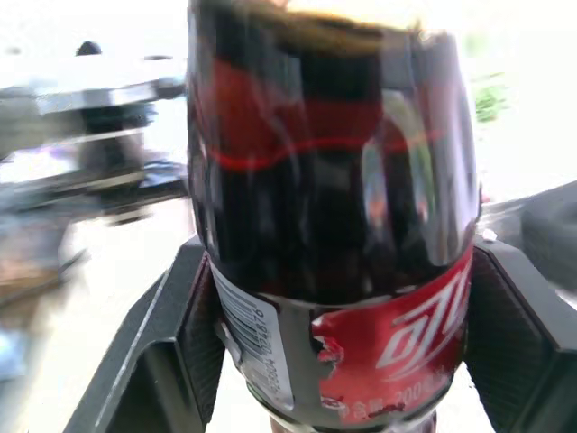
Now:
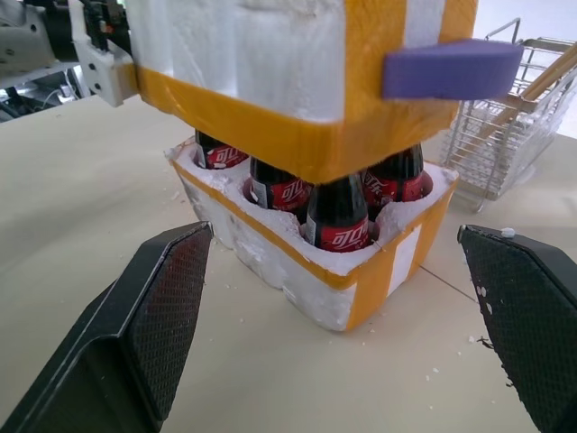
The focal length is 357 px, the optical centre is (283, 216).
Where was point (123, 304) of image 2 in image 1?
on the gripper
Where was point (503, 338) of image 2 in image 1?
on the gripper
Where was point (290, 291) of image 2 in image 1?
out of view
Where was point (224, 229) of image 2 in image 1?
out of view
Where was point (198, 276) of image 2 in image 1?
on the gripper
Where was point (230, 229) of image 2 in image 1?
out of view
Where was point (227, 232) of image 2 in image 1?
out of view
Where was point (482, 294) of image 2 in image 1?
on the gripper
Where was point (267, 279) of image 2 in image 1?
out of view
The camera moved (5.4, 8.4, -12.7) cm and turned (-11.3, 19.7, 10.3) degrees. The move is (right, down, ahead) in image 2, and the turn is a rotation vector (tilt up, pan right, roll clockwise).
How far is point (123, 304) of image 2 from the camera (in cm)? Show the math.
In image 1: it moves with the camera, so can't triangulate
Depth ≈ 6.2 cm
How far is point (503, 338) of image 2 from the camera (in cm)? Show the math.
In image 1: it moves with the camera, so can't triangulate
Depth ≈ 8.1 cm
